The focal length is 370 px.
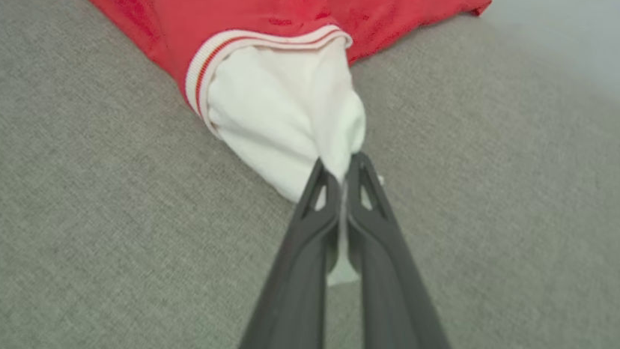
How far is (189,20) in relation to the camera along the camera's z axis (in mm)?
177

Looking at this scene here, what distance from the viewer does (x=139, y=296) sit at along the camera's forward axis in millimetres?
162

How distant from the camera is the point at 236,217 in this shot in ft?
0.58

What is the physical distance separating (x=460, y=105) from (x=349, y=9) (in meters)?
0.10

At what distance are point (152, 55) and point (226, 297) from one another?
136mm

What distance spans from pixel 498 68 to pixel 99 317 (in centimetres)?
28.3

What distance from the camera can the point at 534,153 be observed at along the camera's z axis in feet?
0.74

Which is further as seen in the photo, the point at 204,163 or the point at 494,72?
the point at 494,72

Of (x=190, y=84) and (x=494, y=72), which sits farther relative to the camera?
(x=494, y=72)

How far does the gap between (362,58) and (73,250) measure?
18.6 centimetres

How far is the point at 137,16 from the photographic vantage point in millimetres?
209

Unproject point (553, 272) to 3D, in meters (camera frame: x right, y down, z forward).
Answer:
(0.132, 0.053, 0.192)

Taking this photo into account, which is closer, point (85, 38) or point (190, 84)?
point (190, 84)

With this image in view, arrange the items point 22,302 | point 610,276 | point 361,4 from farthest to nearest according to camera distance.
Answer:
1. point 361,4
2. point 610,276
3. point 22,302

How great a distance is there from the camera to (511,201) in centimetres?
20.5

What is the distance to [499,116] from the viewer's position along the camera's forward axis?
23.3 cm

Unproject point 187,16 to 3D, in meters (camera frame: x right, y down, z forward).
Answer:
(-0.061, -0.079, 0.180)

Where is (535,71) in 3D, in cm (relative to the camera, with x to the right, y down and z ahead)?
(17.7, -8.1, 26.8)

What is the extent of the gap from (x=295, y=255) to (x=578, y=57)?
1.583 feet

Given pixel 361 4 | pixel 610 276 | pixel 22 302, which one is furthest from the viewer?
pixel 361 4

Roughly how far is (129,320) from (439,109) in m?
0.20

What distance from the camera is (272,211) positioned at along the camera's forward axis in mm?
182

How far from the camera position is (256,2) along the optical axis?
18.4cm
